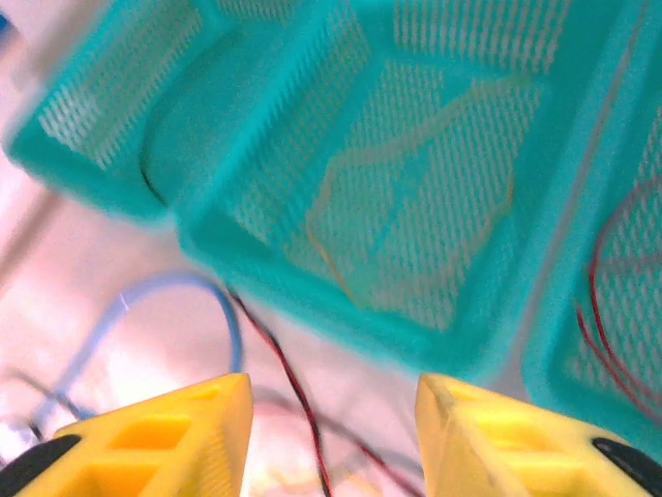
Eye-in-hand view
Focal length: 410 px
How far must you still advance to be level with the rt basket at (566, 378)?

Roughly 6.4 inches.

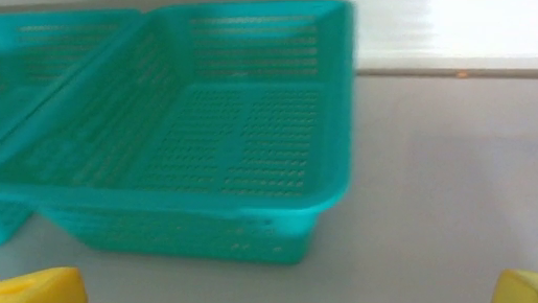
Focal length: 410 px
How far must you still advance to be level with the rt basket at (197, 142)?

Roughly 13.5 inches.

